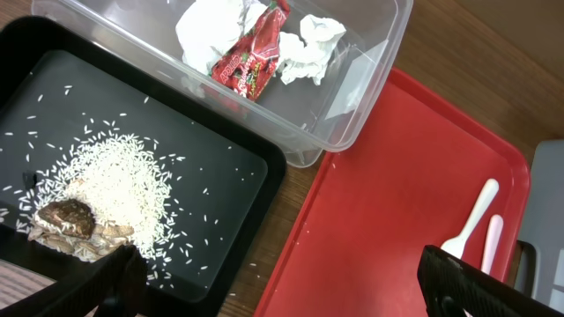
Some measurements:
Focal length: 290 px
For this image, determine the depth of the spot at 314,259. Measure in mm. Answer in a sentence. Looking through the camera, the spot at 314,259 is about 322 millimetres away.
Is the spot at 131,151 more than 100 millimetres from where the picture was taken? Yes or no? yes
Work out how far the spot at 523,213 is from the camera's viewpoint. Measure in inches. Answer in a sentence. The camera sees the spot at 523,213 at a depth of 15.6 inches.
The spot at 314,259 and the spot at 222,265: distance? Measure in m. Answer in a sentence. As the crow flies, the spot at 314,259 to the spot at 222,265 is 0.101 metres.
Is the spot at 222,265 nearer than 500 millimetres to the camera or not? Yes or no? yes
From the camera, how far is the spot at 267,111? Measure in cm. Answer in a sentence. Relative to the camera, the spot at 267,111 sits at a depth of 21.9 centimetres.
